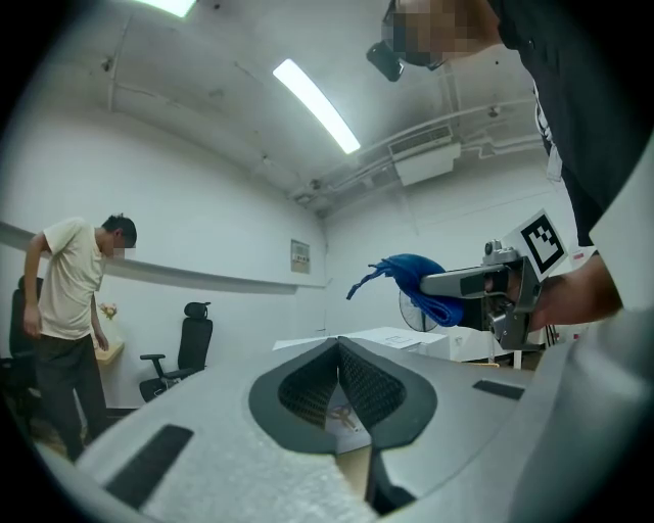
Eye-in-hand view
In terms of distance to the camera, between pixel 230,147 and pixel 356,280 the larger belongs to pixel 356,280.
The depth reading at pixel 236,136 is 1.42 meters.
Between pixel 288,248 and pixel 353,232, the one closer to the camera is pixel 288,248.
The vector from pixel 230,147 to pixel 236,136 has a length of 0.21 meters.
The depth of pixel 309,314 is 2.55 meters.
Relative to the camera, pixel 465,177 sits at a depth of 1.81 meters.
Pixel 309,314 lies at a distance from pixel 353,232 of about 1.70 meters.
